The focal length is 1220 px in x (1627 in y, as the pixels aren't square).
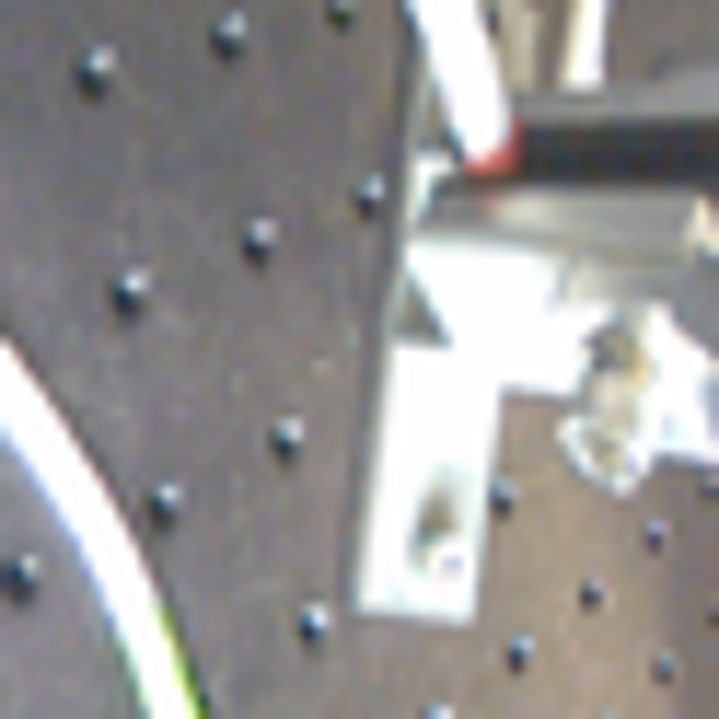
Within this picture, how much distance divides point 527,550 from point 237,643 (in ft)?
0.240

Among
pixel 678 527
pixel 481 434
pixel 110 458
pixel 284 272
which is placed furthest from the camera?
pixel 678 527

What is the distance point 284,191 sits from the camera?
7.82 inches

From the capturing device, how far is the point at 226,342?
0.629ft

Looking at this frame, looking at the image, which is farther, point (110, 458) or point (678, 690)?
point (678, 690)

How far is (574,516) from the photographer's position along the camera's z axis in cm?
25.6

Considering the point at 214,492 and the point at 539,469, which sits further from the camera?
the point at 539,469

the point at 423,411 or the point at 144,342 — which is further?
the point at 423,411

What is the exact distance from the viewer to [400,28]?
216 millimetres

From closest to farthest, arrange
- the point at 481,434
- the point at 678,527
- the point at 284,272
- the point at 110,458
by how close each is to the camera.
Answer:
1. the point at 110,458
2. the point at 284,272
3. the point at 481,434
4. the point at 678,527

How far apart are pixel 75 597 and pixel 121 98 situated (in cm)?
5.6

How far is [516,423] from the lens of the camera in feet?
0.790

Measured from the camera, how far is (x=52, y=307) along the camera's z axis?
0.170 meters

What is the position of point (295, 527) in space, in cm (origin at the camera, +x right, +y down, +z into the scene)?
(-1.1, 2.1, 20.3)

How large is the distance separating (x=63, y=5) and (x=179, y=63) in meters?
0.021

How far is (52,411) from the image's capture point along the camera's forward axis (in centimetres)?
17.1

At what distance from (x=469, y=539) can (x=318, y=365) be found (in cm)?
4.4

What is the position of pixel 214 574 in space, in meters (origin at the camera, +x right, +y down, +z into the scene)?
(-0.023, 0.026, 0.192)

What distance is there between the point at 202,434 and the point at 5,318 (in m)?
0.037

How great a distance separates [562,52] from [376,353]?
2.77 inches

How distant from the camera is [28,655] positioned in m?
0.170

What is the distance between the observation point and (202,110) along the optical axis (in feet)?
0.613

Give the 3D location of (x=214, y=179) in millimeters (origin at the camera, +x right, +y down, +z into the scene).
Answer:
(-23, -21, 189)
